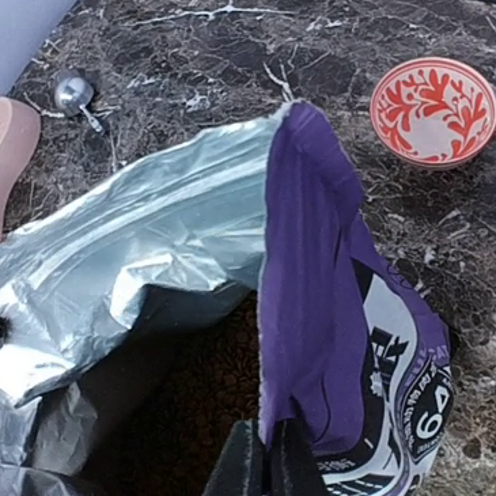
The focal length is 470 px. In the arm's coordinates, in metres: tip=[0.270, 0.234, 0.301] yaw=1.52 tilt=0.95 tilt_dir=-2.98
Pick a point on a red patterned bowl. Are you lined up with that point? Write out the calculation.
Red patterned bowl: at (432, 105)
Going straight down, the gripper lands at: (370, 423)
Error right in the picture ≈ 0.088 m
Error up in the picture ≈ 0.281 m
Picture right, in the arm's axes = (cos(yaw), sin(yaw)) = (cos(1.52), sin(1.52)) = (0.051, 0.999)
Picture up, in the arm's axes = (-sin(yaw), cos(yaw)) = (-0.999, 0.051)
Move = error right · picture right + error up · picture up = 0.088 · (0.051, 0.999) + 0.281 · (-0.999, 0.051) = (-0.276, 0.102) m
New position = tip + move = (0.270, 0.234) + (-0.276, 0.102) = (-0.006, 0.336) m
Length of the move = √((-0.276)² + 0.102²) = 0.294 m
Lined up (within 0.02 m)? 0.294 ≥ 0.02, so no
